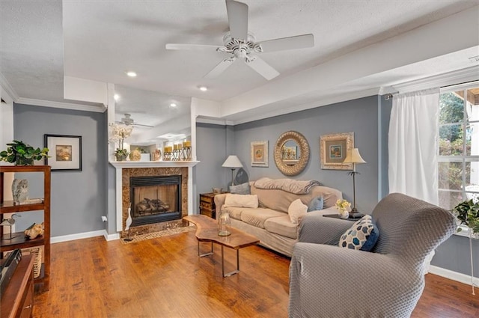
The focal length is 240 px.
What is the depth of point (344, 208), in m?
2.916
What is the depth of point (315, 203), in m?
3.373
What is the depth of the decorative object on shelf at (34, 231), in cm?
252.3
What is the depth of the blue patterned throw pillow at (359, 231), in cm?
181.5
